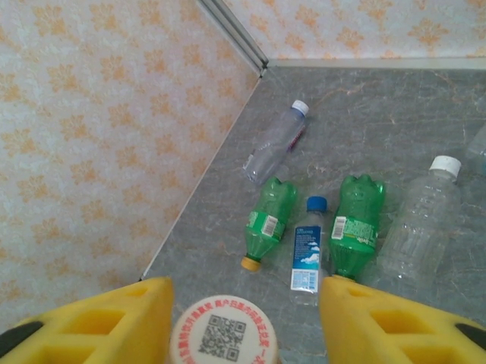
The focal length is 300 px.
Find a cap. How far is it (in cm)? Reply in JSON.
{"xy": [316, 202], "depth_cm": 45.5}
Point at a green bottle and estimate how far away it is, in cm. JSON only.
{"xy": [361, 195], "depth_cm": 40.1}
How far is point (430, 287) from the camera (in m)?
0.356
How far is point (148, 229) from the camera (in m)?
0.753
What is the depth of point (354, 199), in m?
0.403
